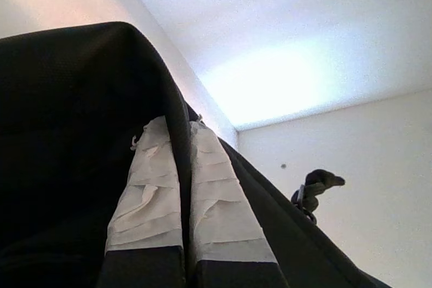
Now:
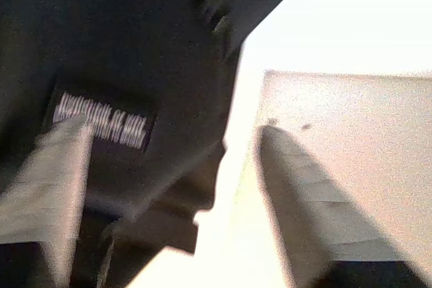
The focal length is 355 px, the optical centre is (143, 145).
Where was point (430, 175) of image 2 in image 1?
[406, 181]
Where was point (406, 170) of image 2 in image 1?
[387, 183]
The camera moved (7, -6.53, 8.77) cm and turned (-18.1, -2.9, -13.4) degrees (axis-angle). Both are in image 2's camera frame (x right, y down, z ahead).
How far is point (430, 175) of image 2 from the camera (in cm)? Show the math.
Same point in image 1: (406, 181)
Lens distortion: small
Corrected for the turn = (406, 181) rotated by (18.1, 2.9, 13.4) degrees = (429, 133)
Shift in y = 133 - 175 = -42 px
Pixels from centre = 133 - 145 = -12 px
Depth = (focal length × move down - pixels from centre × move ahead) / shift = (355 × (-6.53) - (-12) × 8.77) / (-42) = (-2318.15 - (-105.24)) / (-42) = -2212.91 / (-42) = 52.7 cm
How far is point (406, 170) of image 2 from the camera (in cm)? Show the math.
Same point in image 1: (387, 183)
Lens distortion: small
Corrected for the turn = (387, 183) rotated by (18.1, 2.9, 13.4) degrees = (409, 130)
Shift in y = 130 - 170 = -40 px
Pixels from centre = 130 - 145 = -15 px
Depth = (focal length × move down - pixels from centre × move ahead) / shift = (355 × (-6.53) - (-15) × 8.77) / (-40) = (-2318.15 - (-131.55)) / (-40) = -2186.6 / (-40) = 54.7 cm
